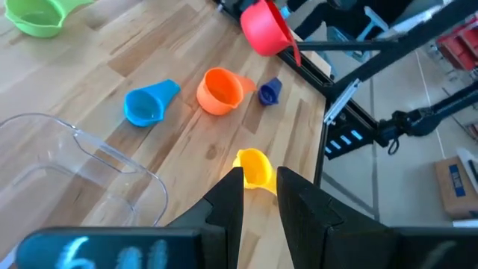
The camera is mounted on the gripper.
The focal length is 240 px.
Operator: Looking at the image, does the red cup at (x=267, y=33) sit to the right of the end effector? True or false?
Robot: True.
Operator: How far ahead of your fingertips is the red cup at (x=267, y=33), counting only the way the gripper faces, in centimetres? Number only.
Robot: 27.3
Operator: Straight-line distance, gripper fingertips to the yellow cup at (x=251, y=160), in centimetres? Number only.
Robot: 35.3
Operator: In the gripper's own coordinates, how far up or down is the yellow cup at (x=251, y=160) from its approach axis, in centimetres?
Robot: down: 14.4
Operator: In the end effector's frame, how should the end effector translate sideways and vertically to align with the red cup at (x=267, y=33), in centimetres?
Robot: right: 2.7 and up: 7.5
